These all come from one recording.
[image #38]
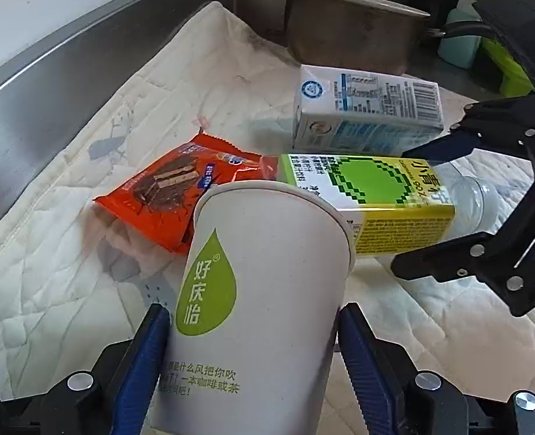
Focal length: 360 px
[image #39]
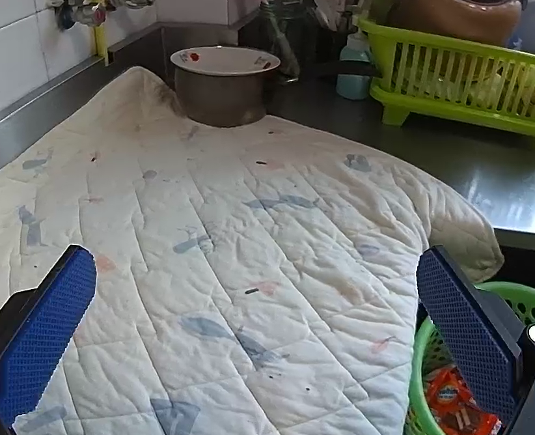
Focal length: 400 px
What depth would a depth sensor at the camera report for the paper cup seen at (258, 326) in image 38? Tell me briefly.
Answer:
9.8 cm or so.
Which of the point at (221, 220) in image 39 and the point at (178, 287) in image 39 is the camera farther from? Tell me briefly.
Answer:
That would be the point at (221, 220) in image 39.
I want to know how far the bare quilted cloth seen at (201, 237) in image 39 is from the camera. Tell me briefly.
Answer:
It's 44.7 cm away.
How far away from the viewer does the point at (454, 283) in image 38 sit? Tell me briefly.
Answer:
20.4 cm, roughly.
